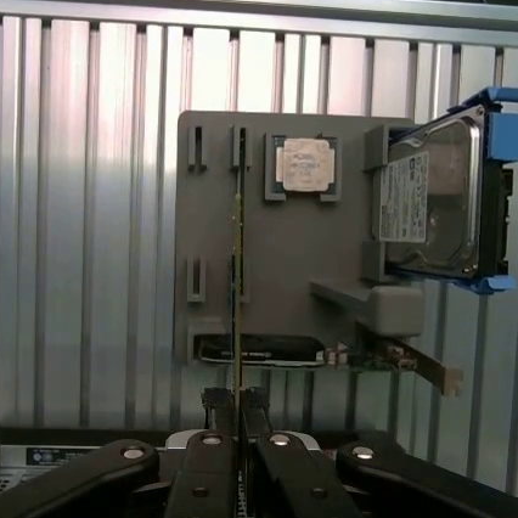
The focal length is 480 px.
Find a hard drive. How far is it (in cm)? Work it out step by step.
Position in the image: (443, 218)
Edges: (440, 278), (447, 115)
Apparent size = √((447 − 440)² + (278 − 115)²) = 163 px
True size ≈ 10.4 cm
Distance = focal length × true size ÷ apparent size = 480 × 10.4 ÷ 163 = 30.6 cm
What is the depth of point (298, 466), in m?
0.09
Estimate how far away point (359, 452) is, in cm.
10.0
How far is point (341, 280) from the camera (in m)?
0.42
